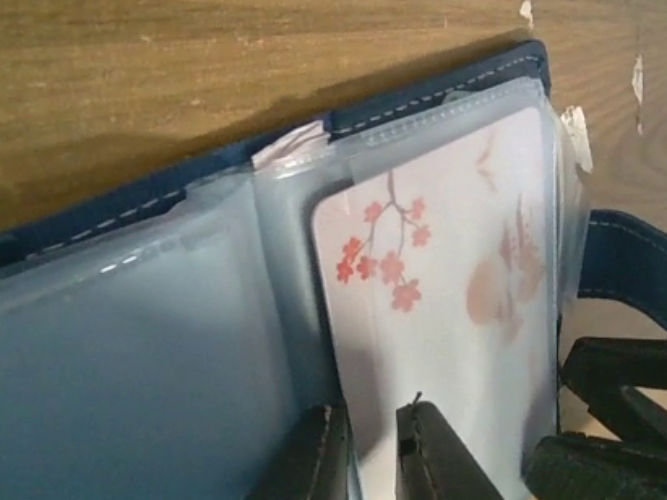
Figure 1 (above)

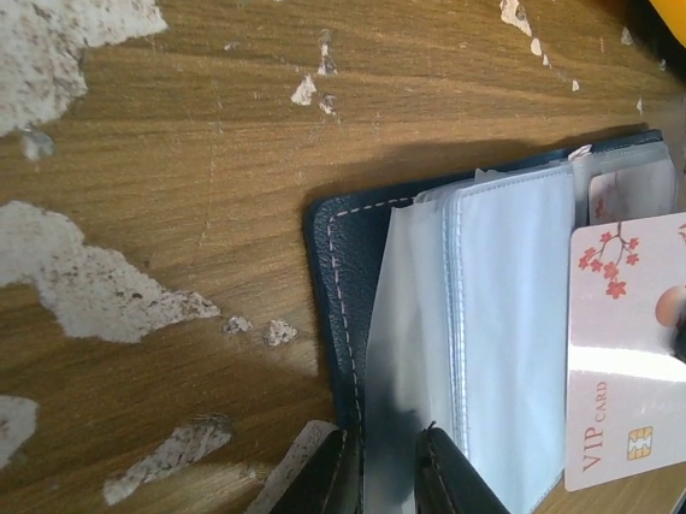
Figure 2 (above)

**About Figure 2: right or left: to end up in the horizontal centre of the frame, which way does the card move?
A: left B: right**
A

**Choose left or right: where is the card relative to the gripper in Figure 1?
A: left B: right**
B

